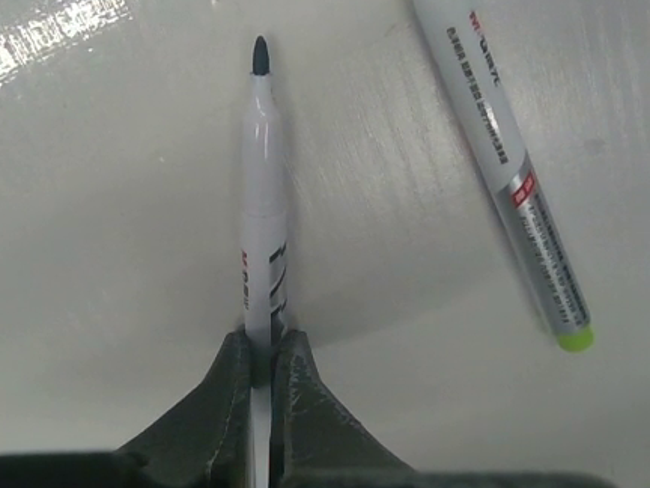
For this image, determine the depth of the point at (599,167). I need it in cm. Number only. 13.6
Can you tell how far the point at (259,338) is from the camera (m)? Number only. 0.136
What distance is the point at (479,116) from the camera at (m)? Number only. 0.120
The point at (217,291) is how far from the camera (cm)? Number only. 14.1
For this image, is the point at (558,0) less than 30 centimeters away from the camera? Yes.
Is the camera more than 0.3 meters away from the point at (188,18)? No.
